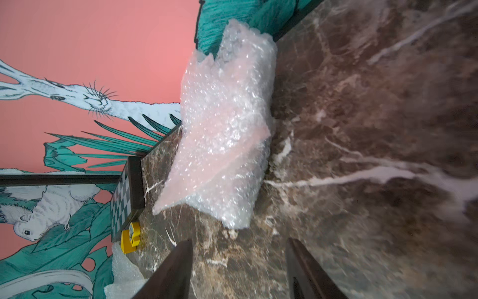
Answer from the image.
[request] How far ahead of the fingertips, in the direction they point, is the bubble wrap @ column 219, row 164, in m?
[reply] 0.074 metres.
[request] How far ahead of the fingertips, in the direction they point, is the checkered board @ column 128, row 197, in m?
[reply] 0.271 metres.
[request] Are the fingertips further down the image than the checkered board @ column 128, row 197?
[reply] Yes.
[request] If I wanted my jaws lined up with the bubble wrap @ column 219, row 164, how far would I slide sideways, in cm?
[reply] 1.7 centimetres to the left.
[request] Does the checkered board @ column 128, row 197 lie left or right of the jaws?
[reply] Left.
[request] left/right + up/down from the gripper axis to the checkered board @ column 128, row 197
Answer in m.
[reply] 0.278 metres to the left / 0.197 metres down.
